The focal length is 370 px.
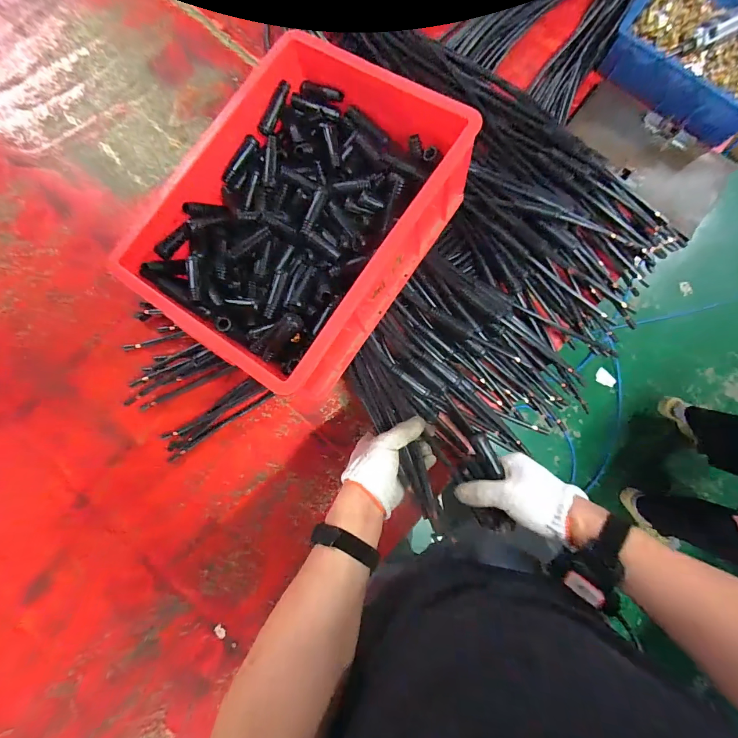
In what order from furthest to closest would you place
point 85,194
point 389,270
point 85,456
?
point 85,194, point 85,456, point 389,270

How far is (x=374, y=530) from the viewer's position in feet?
1.446

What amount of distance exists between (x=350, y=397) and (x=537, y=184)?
1.576 feet

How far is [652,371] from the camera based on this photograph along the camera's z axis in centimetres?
149.0

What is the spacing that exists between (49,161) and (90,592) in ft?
2.402

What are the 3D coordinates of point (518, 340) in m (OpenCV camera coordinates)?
(0.242, -0.046, 0.602)

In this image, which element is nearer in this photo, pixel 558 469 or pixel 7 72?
pixel 7 72

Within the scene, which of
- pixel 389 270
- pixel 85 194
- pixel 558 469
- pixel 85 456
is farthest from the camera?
pixel 558 469

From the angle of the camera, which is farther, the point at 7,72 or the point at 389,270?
the point at 7,72

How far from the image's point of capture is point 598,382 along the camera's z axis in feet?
4.803

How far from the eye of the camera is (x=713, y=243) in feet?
5.325

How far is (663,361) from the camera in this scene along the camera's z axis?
1481 millimetres

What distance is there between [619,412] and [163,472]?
1.623 m

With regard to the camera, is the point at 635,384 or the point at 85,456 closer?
the point at 85,456

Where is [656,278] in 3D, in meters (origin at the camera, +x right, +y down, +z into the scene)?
(1.041, -0.329, 1.348)

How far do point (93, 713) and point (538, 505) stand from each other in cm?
68.9

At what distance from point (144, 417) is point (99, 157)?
0.478 m

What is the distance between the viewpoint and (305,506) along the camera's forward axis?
0.607 meters

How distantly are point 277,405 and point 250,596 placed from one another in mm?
295

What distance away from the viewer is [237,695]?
31.1cm

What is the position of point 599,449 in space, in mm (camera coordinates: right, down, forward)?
(890, 311, 1442)

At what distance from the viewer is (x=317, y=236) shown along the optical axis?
0.525 metres

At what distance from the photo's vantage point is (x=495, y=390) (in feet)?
2.048
